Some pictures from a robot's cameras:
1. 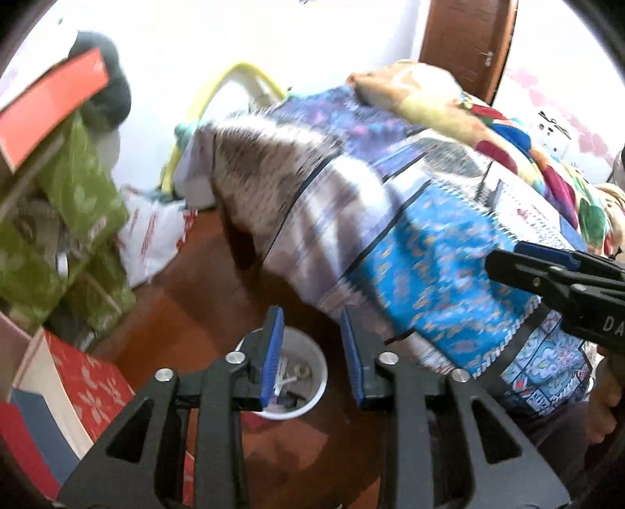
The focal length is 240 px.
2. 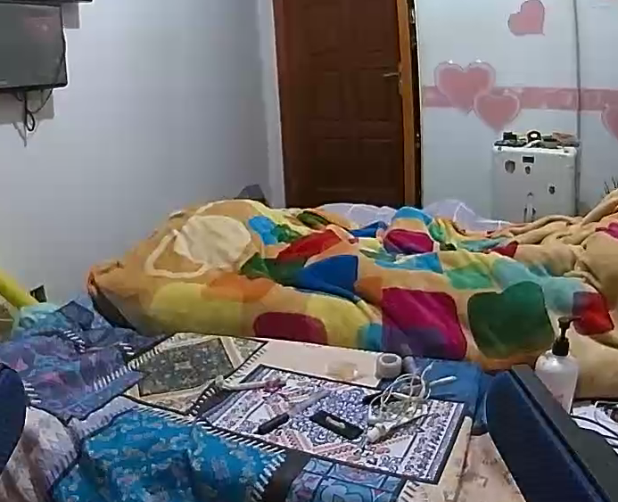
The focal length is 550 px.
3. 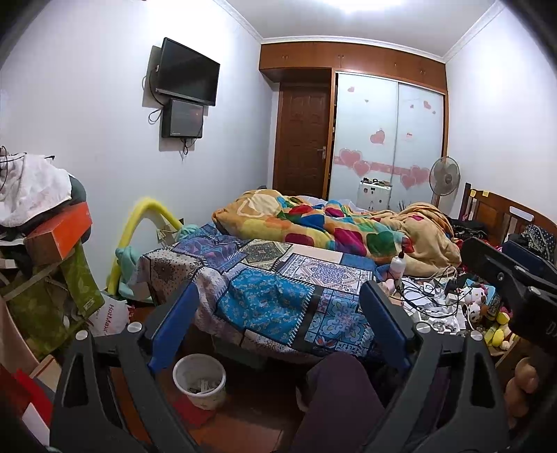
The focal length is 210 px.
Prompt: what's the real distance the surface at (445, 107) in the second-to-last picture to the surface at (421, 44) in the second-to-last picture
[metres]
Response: ~0.322m.

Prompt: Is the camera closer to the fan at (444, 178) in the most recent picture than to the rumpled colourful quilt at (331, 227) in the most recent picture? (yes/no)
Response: No.

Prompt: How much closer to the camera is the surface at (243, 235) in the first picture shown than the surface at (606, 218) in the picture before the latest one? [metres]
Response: 0.443m.

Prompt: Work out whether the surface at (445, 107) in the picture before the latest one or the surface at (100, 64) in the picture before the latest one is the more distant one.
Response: The surface at (445, 107) in the picture before the latest one.

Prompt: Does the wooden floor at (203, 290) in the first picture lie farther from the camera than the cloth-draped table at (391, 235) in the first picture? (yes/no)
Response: Yes.

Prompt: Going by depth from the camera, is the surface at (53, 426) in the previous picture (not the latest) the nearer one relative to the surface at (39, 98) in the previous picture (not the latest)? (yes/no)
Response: Yes.

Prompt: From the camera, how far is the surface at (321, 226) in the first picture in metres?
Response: ~0.299m.

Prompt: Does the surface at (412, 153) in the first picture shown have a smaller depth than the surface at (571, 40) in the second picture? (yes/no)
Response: Yes.

